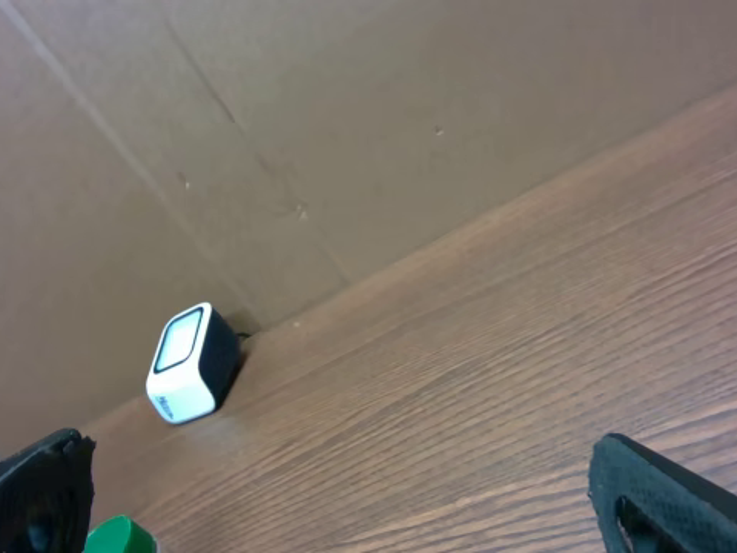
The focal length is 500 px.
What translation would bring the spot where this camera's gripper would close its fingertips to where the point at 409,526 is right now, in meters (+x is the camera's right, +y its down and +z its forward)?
(0.028, 0.120, 0.213)

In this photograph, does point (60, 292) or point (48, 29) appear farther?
point (60, 292)

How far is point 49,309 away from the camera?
726 mm

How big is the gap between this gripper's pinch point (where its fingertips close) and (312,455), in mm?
343

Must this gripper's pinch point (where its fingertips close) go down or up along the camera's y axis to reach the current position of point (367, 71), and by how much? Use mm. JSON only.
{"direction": "up", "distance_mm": 258}

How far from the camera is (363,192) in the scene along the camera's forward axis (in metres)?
0.609

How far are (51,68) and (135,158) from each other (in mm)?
132

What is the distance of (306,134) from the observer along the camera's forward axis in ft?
1.899

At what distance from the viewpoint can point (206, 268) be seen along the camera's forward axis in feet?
2.209

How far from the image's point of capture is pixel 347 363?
0.506m

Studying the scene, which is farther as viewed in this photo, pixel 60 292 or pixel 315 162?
pixel 60 292

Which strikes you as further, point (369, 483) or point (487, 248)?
point (487, 248)

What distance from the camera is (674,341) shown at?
1.022 ft

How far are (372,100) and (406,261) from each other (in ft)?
0.645

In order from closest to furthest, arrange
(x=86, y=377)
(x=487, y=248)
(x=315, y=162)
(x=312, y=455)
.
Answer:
1. (x=312, y=455)
2. (x=487, y=248)
3. (x=315, y=162)
4. (x=86, y=377)

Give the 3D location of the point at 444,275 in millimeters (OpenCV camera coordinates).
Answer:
(82, -1, 542)

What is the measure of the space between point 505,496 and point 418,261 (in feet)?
1.151

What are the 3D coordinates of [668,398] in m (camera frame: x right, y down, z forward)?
(0.168, 0.069, 0.283)

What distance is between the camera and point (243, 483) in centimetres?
43.6

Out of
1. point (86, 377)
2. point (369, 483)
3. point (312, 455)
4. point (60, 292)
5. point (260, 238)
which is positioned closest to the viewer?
point (369, 483)

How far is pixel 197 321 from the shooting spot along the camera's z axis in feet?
2.021

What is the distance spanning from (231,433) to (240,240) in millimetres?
251

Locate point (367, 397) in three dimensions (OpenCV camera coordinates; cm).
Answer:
(-0.1, 10.6, 44.0)

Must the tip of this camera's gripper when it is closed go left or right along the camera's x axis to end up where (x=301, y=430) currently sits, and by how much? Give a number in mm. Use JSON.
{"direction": "left", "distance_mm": 58}

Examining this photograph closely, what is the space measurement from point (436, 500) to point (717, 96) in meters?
0.511

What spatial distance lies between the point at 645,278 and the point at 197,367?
1.484ft

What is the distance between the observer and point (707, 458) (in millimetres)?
247
